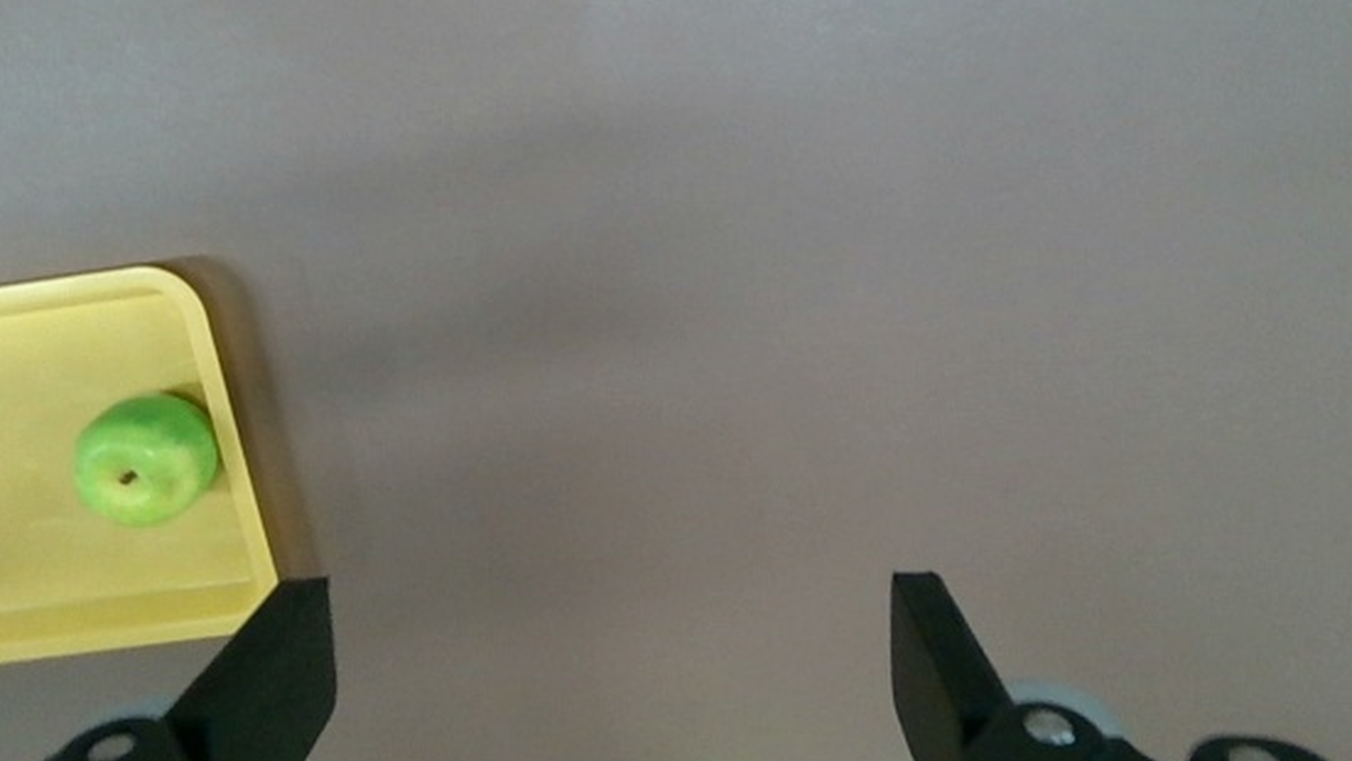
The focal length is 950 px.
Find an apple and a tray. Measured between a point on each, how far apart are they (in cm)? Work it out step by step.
Apple: pixel (148, 455), depth ≈ 57.9 cm
Tray: pixel (33, 575), depth ≈ 67.6 cm
Difference across the image ≈ 17.5 cm
Depth difference = 67.6 - 57.9 = 9.7 cm
Total distance = sqrt(difference across the image^2 + depth difference^2) = sqrt(17.5^2 + 9.7^2) = 20.0 cm
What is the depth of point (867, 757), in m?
0.698
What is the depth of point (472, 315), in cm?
62.7
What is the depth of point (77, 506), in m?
0.662
